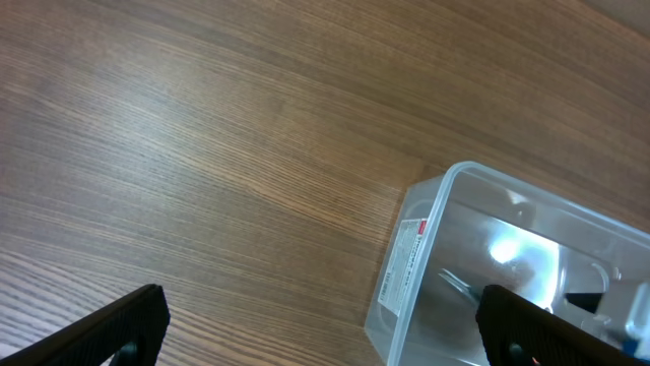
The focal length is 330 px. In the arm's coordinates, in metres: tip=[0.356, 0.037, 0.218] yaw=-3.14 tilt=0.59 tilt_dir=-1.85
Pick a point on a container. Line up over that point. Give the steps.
Container: pixel (485, 232)
Going straight down, the gripper lands at: (281, 243)
Gap right in the picture ≈ 0.225 m
Gap up in the picture ≈ 0.011 m
Picture right, in the arm's axes = (cos(yaw), sin(yaw)) = (cos(-3.14), sin(-3.14)) = (-1.000, -0.002)
Picture up, in the arm's axes = (-sin(yaw), cos(yaw)) = (0.002, -1.000)
Move = gap right * picture right + gap up * picture up = 0.225 * (-1.000, -0.002) + 0.011 * (0.002, -1.000) = (-0.225, -0.011) m
Target = tip + move = (0.356, 0.037) + (-0.225, -0.011) = (0.131, 0.026) m
Length of the move = sqrt((-0.225)^2 + (-0.011)^2) = 0.225 m
Lined up before moving (within 0.02 m)? 0.225 >= 0.02, so no
